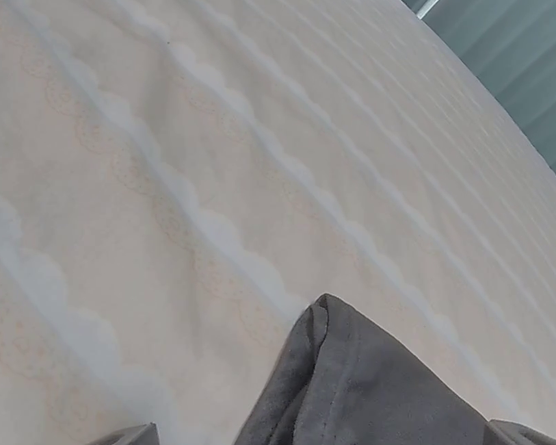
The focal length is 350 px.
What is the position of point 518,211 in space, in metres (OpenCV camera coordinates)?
(0.354, -0.023, 0.457)

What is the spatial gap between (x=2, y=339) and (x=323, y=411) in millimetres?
120

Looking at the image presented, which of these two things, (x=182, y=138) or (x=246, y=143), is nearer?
(x=182, y=138)

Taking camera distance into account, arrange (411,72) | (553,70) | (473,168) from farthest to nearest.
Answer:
(553,70) > (411,72) > (473,168)

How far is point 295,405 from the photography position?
5.16 inches

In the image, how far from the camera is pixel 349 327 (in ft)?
0.534

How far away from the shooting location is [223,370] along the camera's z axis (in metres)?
0.129

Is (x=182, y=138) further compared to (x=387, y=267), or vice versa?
(x=387, y=267)

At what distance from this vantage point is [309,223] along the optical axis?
20.2cm

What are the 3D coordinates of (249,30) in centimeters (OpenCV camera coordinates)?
(-2.8, -17.1, 30.1)

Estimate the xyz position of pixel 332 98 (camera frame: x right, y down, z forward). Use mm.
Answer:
(46, -111, 307)

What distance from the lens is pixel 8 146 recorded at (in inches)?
5.22

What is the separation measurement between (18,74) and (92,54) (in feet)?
0.152

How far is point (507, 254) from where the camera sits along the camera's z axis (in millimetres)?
345

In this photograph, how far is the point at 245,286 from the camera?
157mm

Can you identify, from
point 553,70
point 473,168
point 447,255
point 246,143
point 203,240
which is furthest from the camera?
point 553,70

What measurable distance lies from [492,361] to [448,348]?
2.25 inches

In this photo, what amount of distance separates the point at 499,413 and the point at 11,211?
302 mm

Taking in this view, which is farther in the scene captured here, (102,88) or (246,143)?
(246,143)

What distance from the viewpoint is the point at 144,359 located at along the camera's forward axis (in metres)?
0.117

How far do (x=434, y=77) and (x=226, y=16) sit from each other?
1.502 ft

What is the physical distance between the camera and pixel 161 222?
0.152 m

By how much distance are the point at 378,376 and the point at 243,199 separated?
0.365ft
